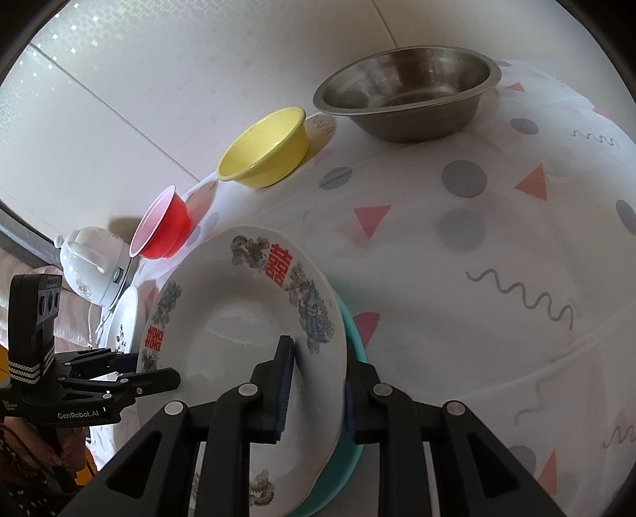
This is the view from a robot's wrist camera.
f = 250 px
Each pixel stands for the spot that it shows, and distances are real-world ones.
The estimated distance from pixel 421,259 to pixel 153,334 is 21.4 centimeters.
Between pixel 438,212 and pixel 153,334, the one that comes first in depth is pixel 438,212.
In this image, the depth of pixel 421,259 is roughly 12.7 centimeters.
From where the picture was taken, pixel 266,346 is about 14.8 centimeters away.
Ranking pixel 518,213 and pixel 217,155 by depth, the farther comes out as pixel 217,155.
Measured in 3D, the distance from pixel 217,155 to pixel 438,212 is 34.4 centimeters.
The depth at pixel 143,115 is 24.1 centimeters.
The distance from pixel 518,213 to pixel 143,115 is 45.5 centimeters.
